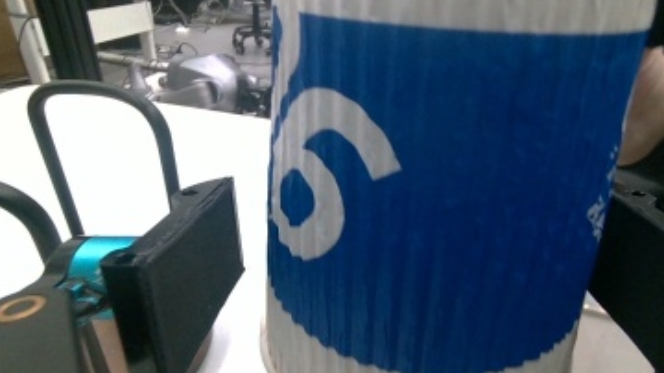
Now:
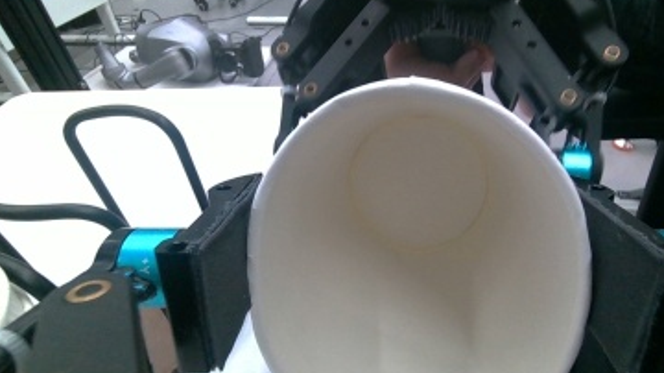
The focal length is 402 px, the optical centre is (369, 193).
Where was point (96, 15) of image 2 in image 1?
[138, 41]
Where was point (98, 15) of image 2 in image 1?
[140, 41]
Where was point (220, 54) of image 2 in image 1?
[245, 94]
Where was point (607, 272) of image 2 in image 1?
on the gripper
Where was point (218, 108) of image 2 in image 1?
[228, 131]
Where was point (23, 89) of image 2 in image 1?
hidden
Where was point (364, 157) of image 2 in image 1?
hidden
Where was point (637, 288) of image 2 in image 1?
on the gripper
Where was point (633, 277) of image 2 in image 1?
on the gripper
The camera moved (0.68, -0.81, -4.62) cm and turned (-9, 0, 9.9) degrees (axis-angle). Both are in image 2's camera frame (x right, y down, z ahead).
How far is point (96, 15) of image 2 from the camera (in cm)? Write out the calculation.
In image 1: (138, 41)
Lens distortion: small
Corrected for the turn = (138, 41) rotated by (9, 0, -9.9) degrees = (92, 11)
Parallax in x = 92 − 96 = -4 px, too small to triangulate
Depth by eye ≈ 222.0 cm
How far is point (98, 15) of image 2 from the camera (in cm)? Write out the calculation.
In image 1: (140, 41)
Lens distortion: small
Corrected for the turn = (140, 41) rotated by (9, 0, -9.9) degrees = (95, 10)
Parallax in y = 10 − 15 = -5 px, too small to triangulate
Depth by eye ≈ 215.4 cm
